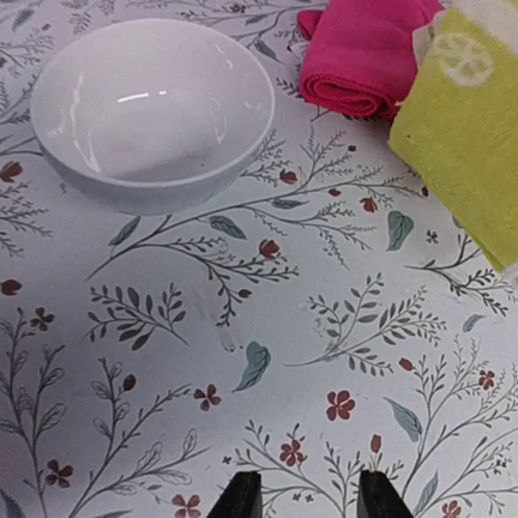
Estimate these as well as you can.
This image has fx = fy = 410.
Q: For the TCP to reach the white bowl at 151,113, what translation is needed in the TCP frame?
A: 9.1 cm to the left, 8.5 cm up and 16.7 cm forward in the hand's frame.
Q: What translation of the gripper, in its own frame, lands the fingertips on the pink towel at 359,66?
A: In the end effector's own frame, reaching the pink towel at 359,66 takes a move of 3.4 cm to the right, 11.3 cm up and 23.8 cm forward.
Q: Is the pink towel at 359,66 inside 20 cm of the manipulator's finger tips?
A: no
